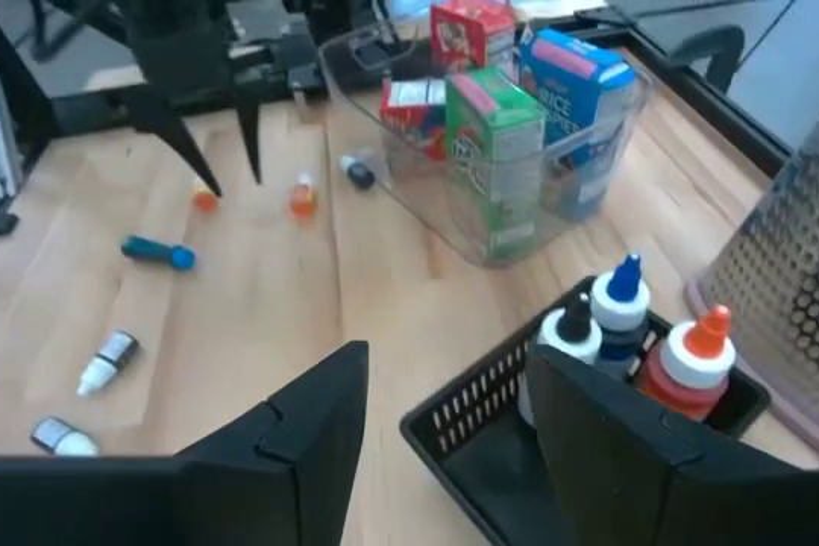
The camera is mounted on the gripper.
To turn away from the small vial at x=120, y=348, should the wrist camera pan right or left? right
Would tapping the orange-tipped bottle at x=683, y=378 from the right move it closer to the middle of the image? yes
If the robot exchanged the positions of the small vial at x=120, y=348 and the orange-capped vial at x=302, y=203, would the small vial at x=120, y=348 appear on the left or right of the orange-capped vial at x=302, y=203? right
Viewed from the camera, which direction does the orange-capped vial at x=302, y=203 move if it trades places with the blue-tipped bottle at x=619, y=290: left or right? right
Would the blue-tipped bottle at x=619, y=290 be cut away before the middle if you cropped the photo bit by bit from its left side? no
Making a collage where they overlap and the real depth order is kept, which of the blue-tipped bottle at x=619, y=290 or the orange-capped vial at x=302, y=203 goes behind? the orange-capped vial
